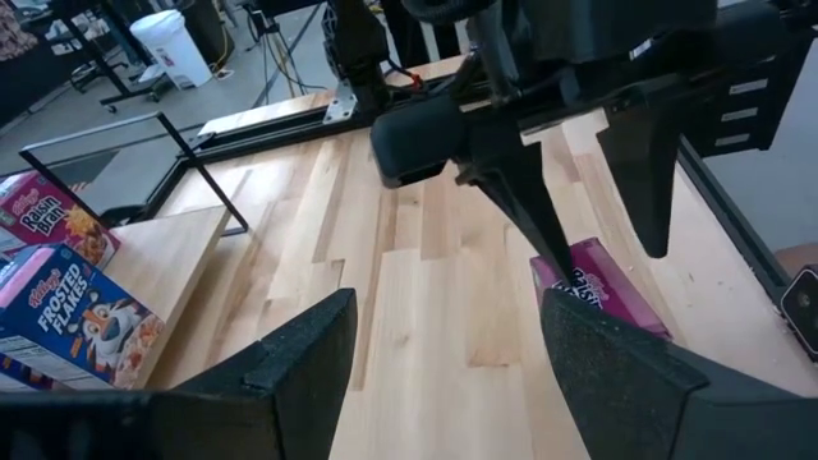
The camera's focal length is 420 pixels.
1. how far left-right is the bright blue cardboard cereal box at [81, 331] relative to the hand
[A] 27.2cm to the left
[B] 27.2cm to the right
A
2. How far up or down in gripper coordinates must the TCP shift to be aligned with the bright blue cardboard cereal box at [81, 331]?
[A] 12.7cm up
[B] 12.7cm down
B
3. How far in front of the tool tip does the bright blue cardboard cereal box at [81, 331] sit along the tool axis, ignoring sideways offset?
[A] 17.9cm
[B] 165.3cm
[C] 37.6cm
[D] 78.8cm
A
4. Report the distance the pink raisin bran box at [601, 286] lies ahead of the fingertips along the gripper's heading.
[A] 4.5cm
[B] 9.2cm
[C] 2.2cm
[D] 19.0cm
B
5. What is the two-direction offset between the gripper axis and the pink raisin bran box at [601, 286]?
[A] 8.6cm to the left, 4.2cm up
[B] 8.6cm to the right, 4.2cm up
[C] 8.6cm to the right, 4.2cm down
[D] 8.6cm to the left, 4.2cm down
C
